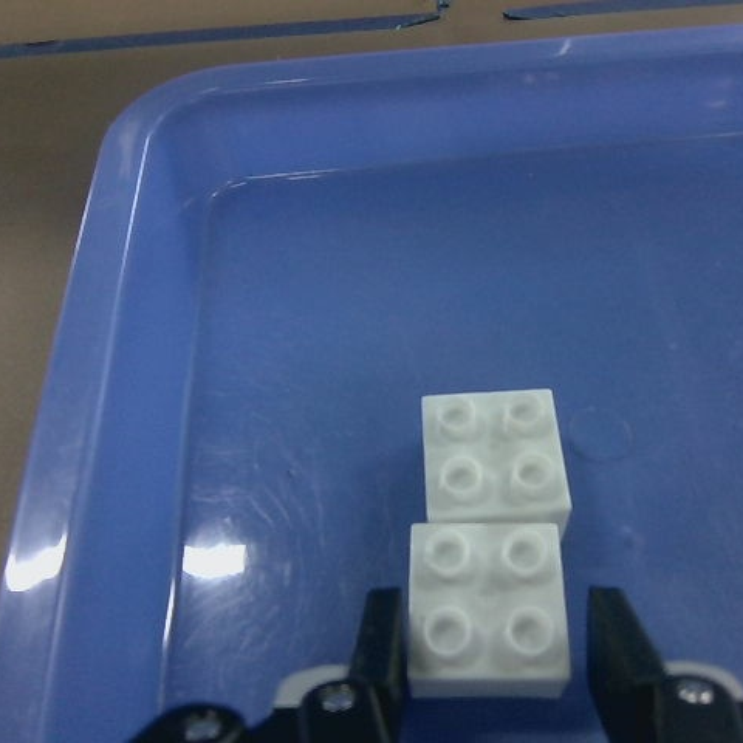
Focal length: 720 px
### So in this shot, is the blue tray seen at (671, 228) right or left of the block seen at (488, 592)?
Right.

### Is the block seen at (488, 592) less than 50 mm wide? Write 1 for yes and 0 for no.
1

### Toward the blue tray seen at (671, 228), does the block seen at (488, 592) need to move up or down in the image?
Up.

